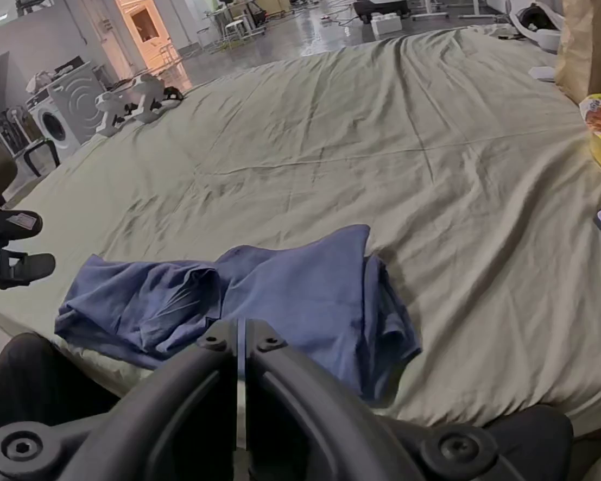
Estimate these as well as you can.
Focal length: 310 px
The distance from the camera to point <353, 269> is 278 mm.
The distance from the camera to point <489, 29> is 785 mm.
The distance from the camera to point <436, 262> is 308 mm.
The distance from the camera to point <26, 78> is 4187 mm.
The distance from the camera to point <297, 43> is 3625 mm.
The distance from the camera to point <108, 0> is 4913 mm.
